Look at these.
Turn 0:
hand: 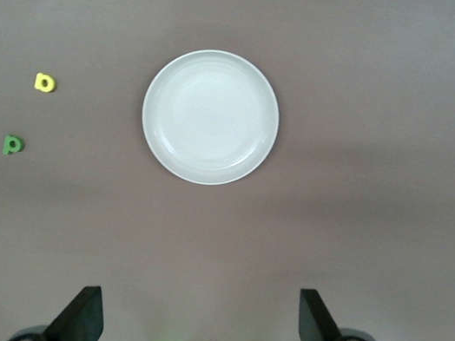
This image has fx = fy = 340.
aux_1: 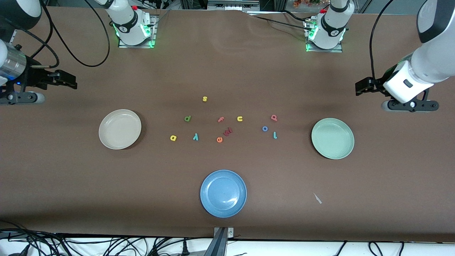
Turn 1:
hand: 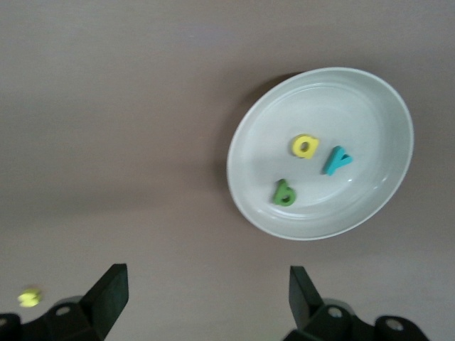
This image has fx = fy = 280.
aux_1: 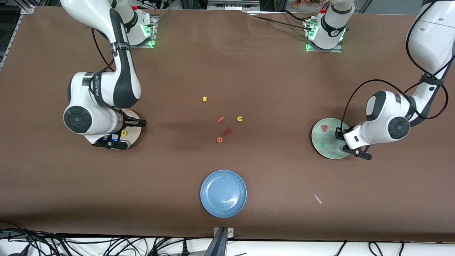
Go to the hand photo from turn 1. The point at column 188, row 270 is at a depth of thirty-eight centimetres.
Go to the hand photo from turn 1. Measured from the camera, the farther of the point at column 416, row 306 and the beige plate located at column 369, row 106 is the point at column 416, row 306.
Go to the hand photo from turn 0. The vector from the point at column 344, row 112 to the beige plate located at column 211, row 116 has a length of twenty centimetres.
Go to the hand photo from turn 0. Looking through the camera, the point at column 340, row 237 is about fifty-eight centimetres away.
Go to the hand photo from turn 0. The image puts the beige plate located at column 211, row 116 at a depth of fifty-one centimetres.
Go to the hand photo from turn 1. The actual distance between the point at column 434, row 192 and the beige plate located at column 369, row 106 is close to sixteen centimetres.
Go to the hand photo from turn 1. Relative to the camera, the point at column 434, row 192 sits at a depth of thirty-five centimetres.
